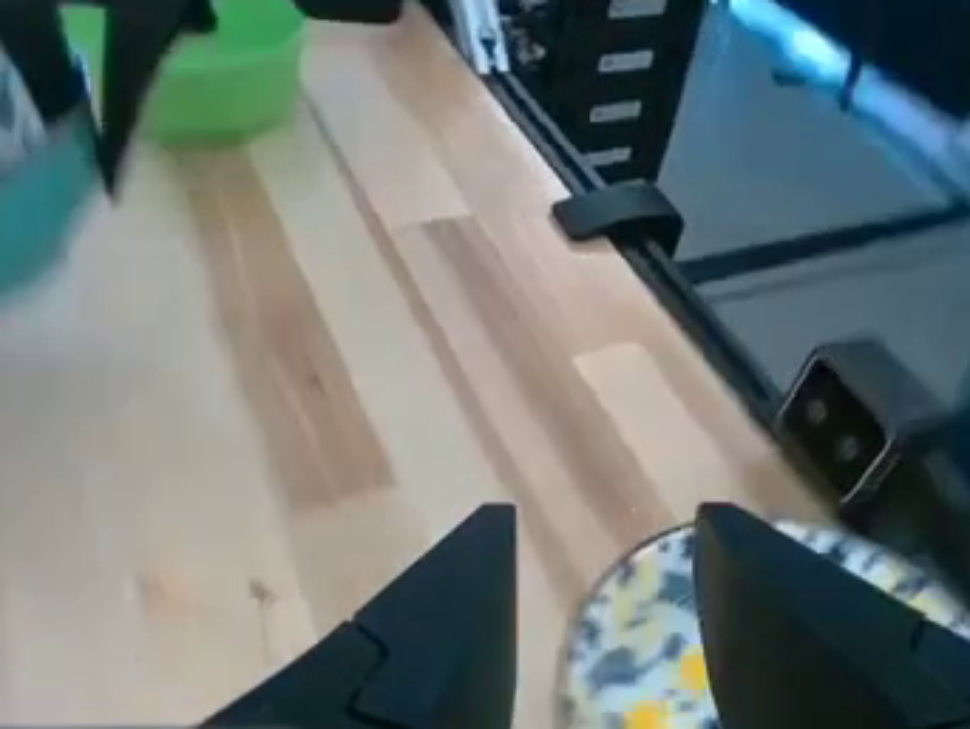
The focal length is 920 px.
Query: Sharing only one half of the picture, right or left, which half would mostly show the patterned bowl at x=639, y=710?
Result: right
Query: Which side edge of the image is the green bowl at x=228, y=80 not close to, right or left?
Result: right
